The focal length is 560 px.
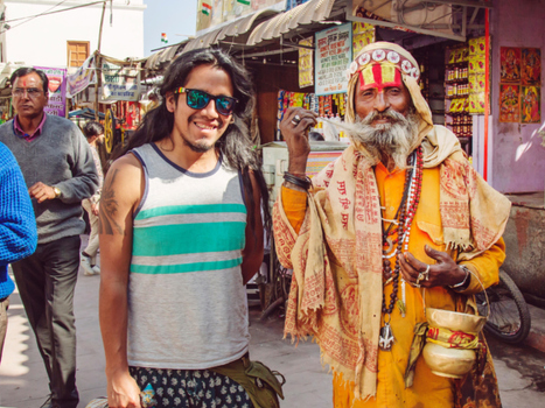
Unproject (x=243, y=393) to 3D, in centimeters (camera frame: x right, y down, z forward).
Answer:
(-10, 66, 197)

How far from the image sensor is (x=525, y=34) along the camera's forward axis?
6.24 metres

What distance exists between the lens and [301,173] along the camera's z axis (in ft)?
6.58

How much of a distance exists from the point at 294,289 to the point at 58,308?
194 centimetres

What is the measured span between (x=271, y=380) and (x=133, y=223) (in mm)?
753

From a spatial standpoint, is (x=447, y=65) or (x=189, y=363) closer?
(x=189, y=363)

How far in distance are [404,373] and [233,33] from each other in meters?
7.98

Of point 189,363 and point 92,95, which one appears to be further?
point 92,95

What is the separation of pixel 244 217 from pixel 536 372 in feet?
10.5

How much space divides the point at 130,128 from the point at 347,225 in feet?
43.6

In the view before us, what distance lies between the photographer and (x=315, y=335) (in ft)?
7.24

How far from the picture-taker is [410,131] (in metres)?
2.01

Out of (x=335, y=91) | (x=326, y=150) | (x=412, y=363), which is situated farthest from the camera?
(x=335, y=91)

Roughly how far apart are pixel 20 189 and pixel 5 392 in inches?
86.3

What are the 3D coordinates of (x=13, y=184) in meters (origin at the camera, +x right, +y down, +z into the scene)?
(-1.18, -0.09, 2.63)

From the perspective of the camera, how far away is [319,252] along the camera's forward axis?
78.4 inches

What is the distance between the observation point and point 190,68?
2006 mm

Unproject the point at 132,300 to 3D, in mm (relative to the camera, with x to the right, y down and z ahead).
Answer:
(-473, 326, 1939)

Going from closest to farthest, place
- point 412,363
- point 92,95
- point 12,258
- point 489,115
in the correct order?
point 412,363 → point 12,258 → point 489,115 → point 92,95

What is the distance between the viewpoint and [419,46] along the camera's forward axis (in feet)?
24.5

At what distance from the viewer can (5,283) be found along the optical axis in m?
2.64

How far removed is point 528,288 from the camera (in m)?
5.55

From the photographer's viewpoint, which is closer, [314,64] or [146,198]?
[146,198]
